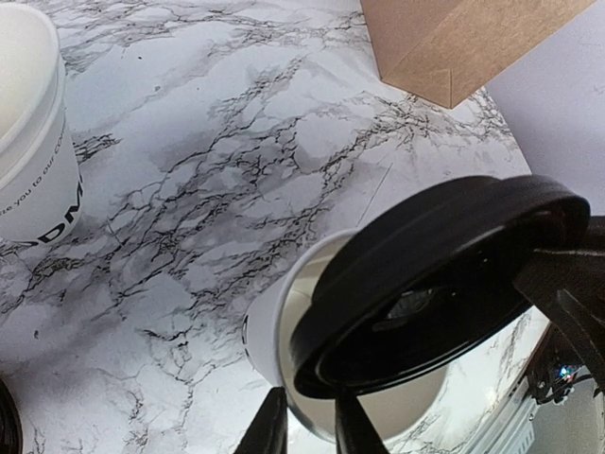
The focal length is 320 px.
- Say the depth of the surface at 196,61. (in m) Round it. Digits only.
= 0.24
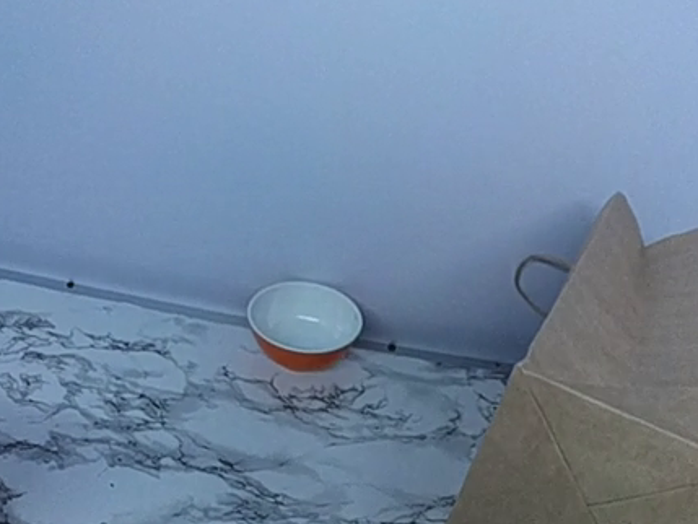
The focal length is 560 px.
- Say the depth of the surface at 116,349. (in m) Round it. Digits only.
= 0.56
